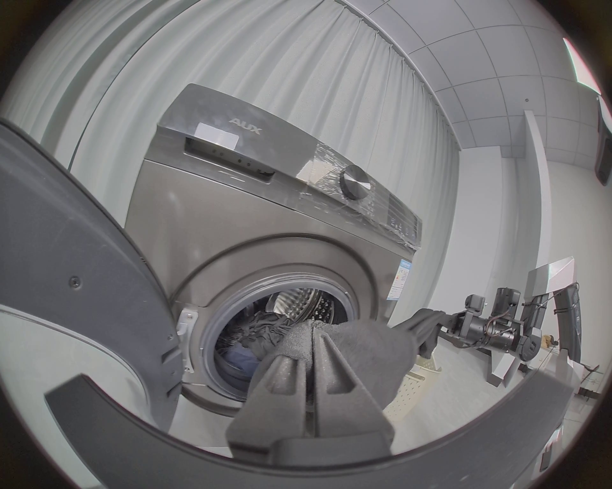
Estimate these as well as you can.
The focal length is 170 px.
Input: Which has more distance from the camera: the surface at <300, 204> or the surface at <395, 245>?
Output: the surface at <395, 245>
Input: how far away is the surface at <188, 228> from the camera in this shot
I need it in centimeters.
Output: around 17.6 centimetres
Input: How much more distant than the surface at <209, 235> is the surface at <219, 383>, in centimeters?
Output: around 4.4 centimetres
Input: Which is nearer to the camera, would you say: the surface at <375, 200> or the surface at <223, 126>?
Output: the surface at <223, 126>
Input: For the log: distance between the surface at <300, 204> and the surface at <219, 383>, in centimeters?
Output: around 35.7 centimetres
